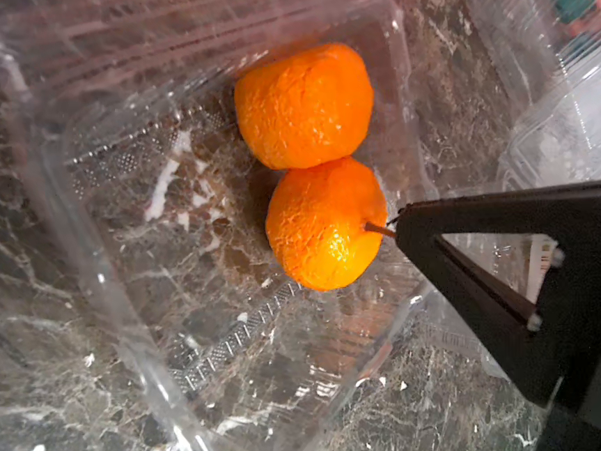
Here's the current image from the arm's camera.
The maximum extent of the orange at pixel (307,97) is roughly 6 cm.
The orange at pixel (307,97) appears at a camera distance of 18 cm.
